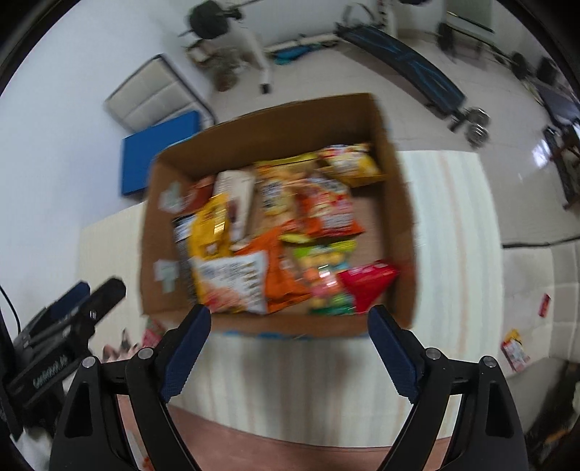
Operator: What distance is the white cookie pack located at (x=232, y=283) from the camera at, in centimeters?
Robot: 24.6 cm
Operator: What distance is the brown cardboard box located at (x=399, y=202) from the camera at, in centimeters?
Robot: 19.7 cm
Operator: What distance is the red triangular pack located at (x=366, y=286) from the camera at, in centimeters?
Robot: 22.7 cm
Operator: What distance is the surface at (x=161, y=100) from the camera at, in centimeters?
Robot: 63.6 cm
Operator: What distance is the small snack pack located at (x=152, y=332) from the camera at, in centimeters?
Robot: 34.2 cm
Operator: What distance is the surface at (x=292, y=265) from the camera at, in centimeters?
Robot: 26.1 cm
